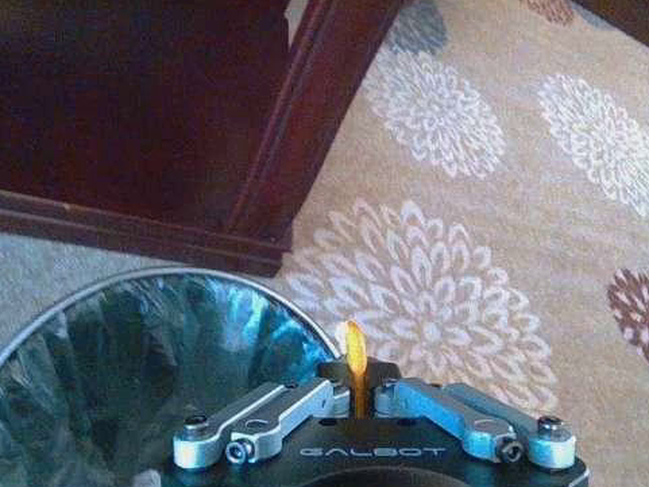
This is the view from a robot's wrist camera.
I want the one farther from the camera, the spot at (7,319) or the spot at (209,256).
the spot at (209,256)
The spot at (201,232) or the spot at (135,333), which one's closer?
the spot at (135,333)
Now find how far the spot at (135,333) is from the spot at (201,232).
31.8cm
